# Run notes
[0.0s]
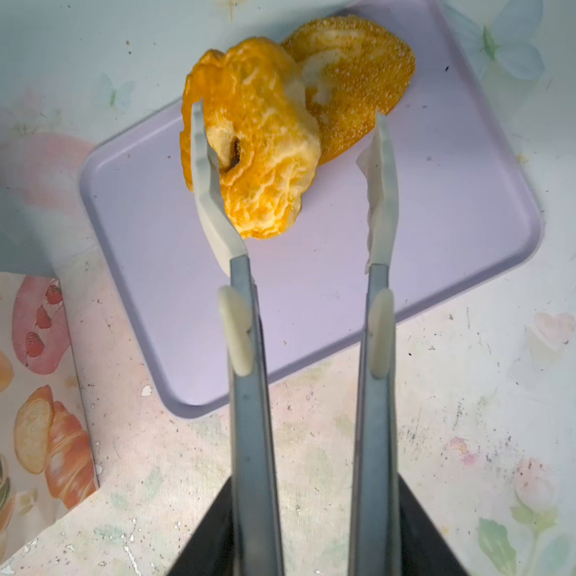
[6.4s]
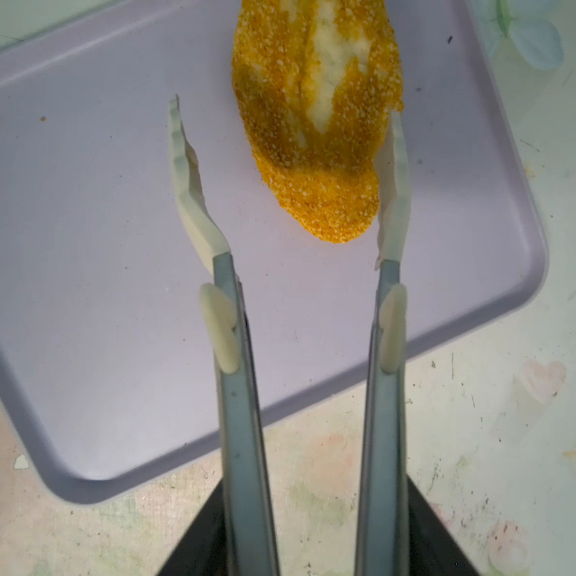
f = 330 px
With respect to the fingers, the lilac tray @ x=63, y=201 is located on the left.
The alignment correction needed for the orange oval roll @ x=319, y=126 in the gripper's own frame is 0.008 meters right and 0.088 meters up.
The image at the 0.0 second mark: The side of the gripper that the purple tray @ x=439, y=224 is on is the right.
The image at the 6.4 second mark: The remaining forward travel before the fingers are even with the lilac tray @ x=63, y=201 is 0.161 meters.
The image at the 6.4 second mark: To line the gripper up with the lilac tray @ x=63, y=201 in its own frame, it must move 0.047 meters up.
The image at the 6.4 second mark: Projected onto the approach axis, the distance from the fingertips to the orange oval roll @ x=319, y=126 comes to 0.130 meters.
